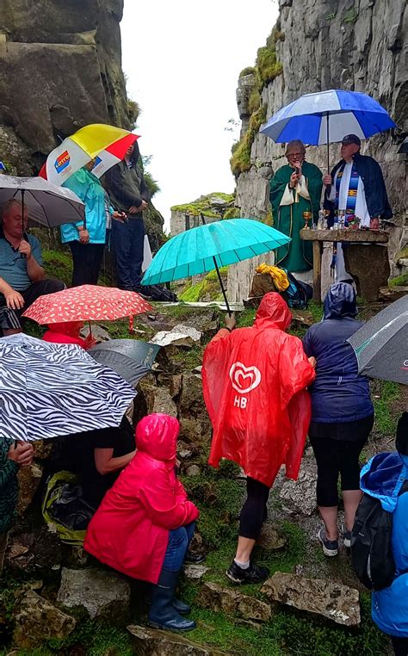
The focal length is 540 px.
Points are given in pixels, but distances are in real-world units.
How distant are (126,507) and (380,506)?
1.59 meters

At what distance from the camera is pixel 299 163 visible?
7.78m

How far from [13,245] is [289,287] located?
4289 millimetres

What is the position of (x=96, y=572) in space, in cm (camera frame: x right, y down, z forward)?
(-71, 162, 360)

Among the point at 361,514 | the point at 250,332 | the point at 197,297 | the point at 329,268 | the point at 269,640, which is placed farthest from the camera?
the point at 197,297

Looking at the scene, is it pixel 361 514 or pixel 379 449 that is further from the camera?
pixel 379 449

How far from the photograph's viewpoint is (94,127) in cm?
651

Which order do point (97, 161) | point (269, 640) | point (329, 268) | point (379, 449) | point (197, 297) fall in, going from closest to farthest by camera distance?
point (269, 640)
point (379, 449)
point (97, 161)
point (329, 268)
point (197, 297)

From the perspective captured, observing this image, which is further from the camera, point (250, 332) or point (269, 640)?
point (250, 332)

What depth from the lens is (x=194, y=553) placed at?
4.14m

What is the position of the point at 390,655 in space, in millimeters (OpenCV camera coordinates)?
(1126, 1979, 3277)

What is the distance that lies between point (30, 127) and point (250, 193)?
28.6 ft

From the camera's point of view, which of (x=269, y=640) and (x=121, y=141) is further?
(x=121, y=141)

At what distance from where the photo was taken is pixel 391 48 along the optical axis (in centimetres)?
964

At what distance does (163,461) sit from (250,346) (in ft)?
3.50

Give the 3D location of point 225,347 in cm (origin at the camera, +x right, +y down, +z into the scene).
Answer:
(17, 15, 416)

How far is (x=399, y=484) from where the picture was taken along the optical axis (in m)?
2.57

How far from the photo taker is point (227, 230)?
4.08m

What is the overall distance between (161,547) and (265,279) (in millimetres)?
5525

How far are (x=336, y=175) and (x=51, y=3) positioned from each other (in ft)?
20.5

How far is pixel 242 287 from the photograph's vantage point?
1789cm

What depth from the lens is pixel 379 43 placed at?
10250mm

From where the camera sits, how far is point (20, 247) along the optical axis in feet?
16.9
